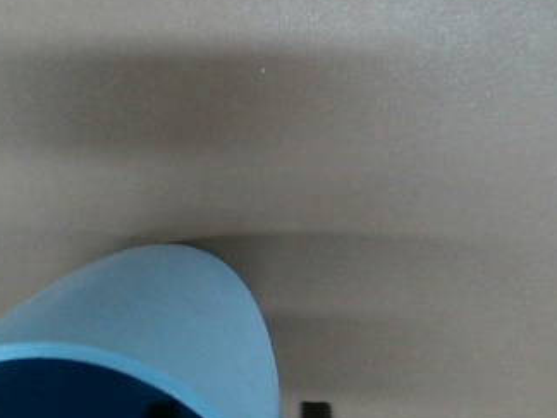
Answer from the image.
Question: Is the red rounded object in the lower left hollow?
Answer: The rounded object in the lower left looks hollow, but it is blue, not red.

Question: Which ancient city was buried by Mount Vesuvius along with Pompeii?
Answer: Herculaneum was also buried when Mount Vesuvius erupted in 79 AD.

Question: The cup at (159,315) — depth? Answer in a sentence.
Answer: Judging by eye, the cup at (159,315) is 5.3 inches from the camera.

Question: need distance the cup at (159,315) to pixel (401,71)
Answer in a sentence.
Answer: The vector from the cup at (159,315) to pixel (401,71) has a length of 4.4 inches.

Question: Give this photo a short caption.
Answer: Blue cup-like object against a greyish-brown surface

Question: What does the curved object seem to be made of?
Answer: It seems to be made of smooth, matte plastic.

